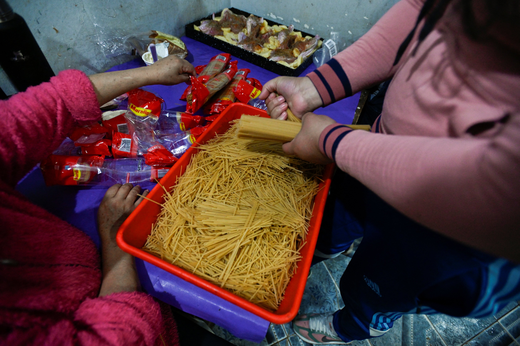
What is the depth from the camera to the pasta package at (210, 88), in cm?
109.7
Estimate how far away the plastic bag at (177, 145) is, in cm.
103.9
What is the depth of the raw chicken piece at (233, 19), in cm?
190.4
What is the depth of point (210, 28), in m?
1.81
